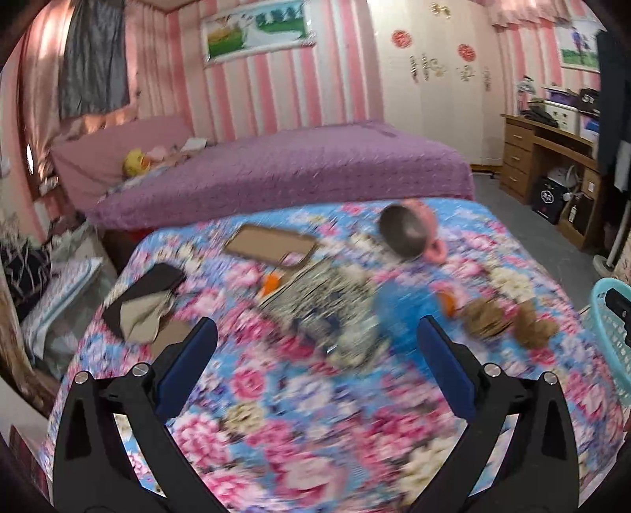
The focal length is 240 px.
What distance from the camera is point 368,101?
7.924ft

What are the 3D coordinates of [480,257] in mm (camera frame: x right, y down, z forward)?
(234, 8, 289)

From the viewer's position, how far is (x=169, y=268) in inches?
13.34

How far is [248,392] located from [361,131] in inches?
68.72

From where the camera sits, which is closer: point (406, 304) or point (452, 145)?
point (406, 304)

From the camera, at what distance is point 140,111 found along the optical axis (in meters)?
1.66

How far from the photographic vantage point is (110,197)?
1.07m

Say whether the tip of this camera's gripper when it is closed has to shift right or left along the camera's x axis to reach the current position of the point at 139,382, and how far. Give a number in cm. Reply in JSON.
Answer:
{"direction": "left", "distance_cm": 5.7}

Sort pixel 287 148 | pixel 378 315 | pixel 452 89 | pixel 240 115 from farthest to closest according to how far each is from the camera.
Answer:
1. pixel 240 115
2. pixel 452 89
3. pixel 287 148
4. pixel 378 315

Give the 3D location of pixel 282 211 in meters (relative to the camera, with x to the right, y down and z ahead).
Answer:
(-0.060, -0.074, 0.451)

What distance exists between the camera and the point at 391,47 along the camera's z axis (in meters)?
1.59

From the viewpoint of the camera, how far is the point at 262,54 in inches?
81.16

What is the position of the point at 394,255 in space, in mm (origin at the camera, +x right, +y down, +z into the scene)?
(109, 6, 324)

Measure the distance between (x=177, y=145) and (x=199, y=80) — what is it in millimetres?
912

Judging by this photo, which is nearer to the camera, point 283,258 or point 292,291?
point 292,291

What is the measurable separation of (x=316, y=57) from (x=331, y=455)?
3.06 m

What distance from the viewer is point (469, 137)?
2019 millimetres

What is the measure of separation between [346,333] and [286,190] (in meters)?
0.82

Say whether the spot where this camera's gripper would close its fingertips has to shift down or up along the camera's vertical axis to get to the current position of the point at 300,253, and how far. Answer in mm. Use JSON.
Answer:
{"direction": "up", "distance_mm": 31}

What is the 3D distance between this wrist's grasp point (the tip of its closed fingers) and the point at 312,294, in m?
0.11

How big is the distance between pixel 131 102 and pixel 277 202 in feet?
6.12

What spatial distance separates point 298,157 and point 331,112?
6.313 feet

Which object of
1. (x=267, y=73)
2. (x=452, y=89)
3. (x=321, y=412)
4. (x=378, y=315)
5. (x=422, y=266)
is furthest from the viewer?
(x=267, y=73)

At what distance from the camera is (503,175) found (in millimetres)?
1697

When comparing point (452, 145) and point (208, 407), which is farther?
point (452, 145)

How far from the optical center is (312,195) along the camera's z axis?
0.97 meters

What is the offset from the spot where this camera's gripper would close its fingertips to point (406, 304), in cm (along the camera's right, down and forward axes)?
(7.1, 0.6, 4.5)
